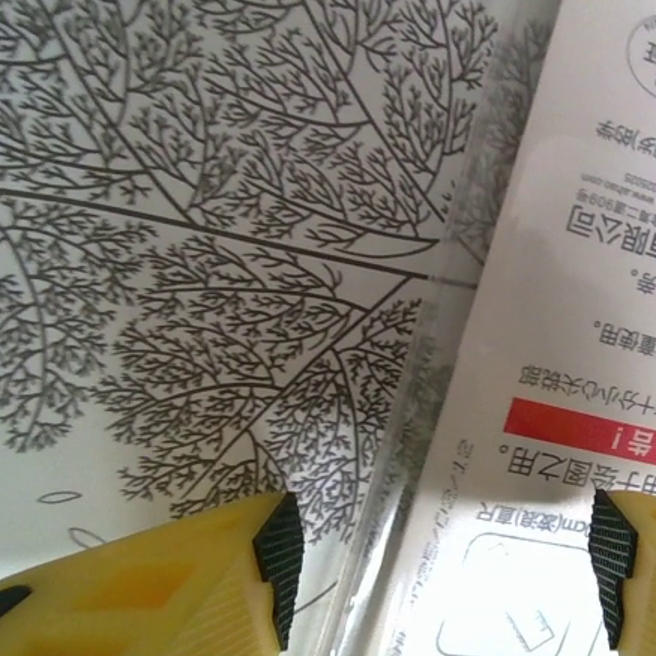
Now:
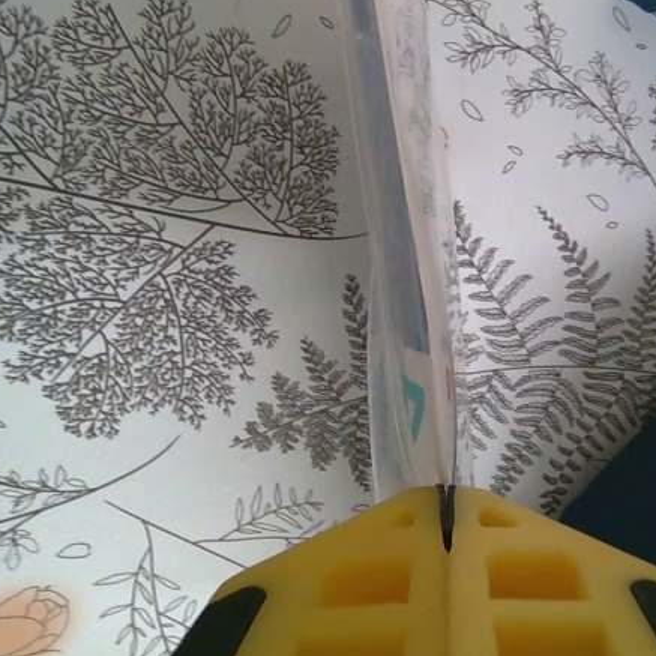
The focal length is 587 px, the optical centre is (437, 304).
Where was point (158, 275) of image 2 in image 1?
[328, 350]
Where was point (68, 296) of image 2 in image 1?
[206, 380]
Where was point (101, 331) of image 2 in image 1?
[249, 429]
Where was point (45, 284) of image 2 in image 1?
[176, 363]
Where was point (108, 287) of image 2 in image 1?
[260, 368]
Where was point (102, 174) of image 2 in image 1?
[257, 202]
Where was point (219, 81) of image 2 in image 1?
[430, 56]
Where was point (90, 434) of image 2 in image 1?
hidden
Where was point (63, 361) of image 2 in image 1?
[198, 470]
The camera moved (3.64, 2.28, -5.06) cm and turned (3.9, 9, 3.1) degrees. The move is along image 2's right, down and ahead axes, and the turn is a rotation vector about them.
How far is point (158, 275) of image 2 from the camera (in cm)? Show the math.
Match in image 1: (328, 350)
Lens distortion: small
With the camera's turn undone = (328, 350) rotated by (-3.9, -9, -3.1) degrees = (232, 402)
Disparity in y = 402 - 275 = 127 px
Pixels from centre = 402 - 304 = 98 px
Depth = (focal length * move down - pixels from centre * move ahead) / disparity = (587 * 2.28 - 98 * (-5.06)) / 127 = (1338.36 - (-495.88)) / 127 = 1834.24 / 127 = 14.4 cm
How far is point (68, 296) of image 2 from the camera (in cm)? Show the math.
Match in image 1: (206, 380)
Lens distortion: small
With the camera's turn undone = (206, 380) rotated by (-3.9, -9, -3.1) degrees = (94, 445)
Disparity in y = 445 - 296 = 149 px
Pixels from centre = 445 - 304 = 141 px
Depth = (focal length * move down - pixels from centre * move ahead) / disparity = (587 * 2.28 - 141 * (-5.06)) / 149 = (1338.36 - (-713.46)) / 149 = 2051.82 / 149 = 13.8 cm
